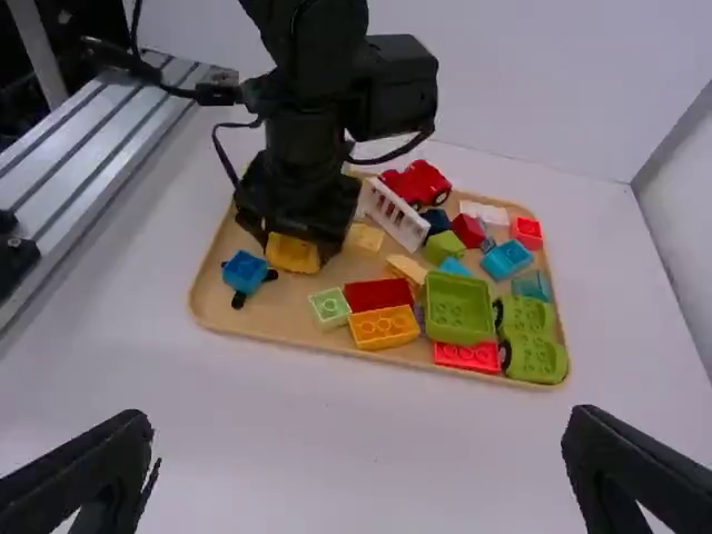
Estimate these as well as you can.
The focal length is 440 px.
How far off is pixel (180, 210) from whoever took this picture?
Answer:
49.5 cm
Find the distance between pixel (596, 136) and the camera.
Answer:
63.3 cm
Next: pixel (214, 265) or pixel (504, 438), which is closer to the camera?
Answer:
Pixel (504, 438)
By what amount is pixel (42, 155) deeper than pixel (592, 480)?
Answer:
38.0 cm
